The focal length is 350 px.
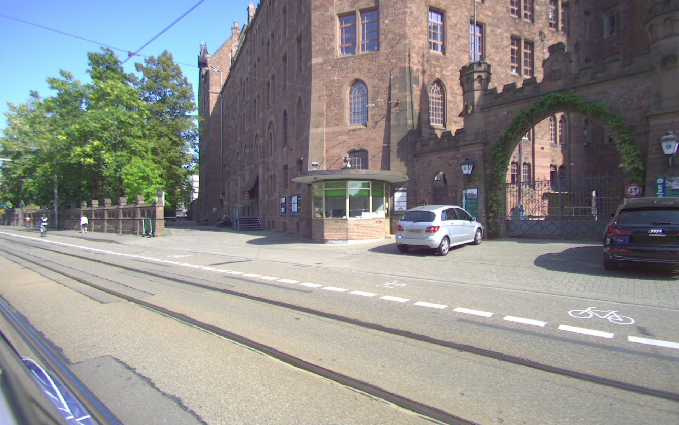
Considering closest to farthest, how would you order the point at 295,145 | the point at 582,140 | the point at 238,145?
the point at 295,145 → the point at 582,140 → the point at 238,145

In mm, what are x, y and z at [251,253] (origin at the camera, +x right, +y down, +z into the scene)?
(-3450, 1694, 14780)

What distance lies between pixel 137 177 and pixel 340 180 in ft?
67.2

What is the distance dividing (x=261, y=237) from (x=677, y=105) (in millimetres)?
20152

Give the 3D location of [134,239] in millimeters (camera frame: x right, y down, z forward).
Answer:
(-13489, 1818, 23788)

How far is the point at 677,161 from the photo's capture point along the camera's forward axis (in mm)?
10634

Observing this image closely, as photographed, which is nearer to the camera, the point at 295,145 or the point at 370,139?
the point at 370,139

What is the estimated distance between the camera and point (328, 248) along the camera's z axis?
1496 cm

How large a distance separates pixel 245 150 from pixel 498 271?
1224 inches

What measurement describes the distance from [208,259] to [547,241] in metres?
12.7

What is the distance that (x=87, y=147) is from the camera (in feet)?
105

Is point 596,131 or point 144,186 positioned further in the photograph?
point 144,186

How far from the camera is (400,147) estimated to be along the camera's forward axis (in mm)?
18144

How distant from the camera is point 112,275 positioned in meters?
9.32

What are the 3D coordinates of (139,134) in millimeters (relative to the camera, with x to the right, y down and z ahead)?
(-19719, -7572, 35771)

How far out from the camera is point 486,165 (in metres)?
15.3

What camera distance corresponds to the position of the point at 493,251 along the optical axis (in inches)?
468

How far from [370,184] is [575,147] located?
18.0 metres

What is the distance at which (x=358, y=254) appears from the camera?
12853 millimetres

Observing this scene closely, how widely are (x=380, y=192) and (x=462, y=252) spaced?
5.66 metres

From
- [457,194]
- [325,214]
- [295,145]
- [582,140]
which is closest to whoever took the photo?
[457,194]

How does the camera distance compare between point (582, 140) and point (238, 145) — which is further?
point (238, 145)

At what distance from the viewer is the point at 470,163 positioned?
49.7 ft
